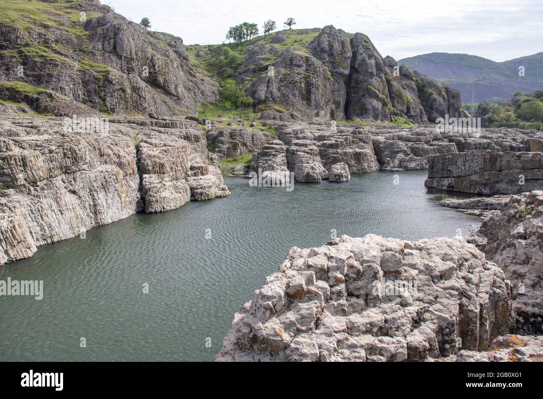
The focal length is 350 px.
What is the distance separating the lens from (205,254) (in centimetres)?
3353

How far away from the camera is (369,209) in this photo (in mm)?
52812

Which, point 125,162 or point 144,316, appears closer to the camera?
point 144,316

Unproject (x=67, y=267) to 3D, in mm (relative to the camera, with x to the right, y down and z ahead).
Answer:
(-17985, 5983, 30422)

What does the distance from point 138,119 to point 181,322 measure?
217 ft

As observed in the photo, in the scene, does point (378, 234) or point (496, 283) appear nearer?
point (496, 283)

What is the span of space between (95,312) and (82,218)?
19664 millimetres

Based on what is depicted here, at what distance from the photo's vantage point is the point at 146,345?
19469 mm

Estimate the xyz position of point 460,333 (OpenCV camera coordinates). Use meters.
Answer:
(8.52, 6.04, 15.52)

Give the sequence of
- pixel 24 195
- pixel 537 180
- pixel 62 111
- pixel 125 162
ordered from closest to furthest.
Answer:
1. pixel 24 195
2. pixel 125 162
3. pixel 537 180
4. pixel 62 111

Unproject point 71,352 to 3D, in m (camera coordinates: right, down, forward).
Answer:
(-11.01, 8.46, 19.02)

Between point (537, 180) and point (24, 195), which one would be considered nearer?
point (24, 195)

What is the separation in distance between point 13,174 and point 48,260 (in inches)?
343

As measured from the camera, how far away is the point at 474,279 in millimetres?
17125

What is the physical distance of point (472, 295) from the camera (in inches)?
634

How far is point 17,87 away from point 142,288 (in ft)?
254

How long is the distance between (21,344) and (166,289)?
30.2ft

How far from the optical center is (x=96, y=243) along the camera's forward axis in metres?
36.2

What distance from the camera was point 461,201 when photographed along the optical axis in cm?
5400

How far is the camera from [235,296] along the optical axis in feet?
82.1

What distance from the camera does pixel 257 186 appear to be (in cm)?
7219

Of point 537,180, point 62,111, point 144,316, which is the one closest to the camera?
point 144,316

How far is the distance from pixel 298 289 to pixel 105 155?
3853cm
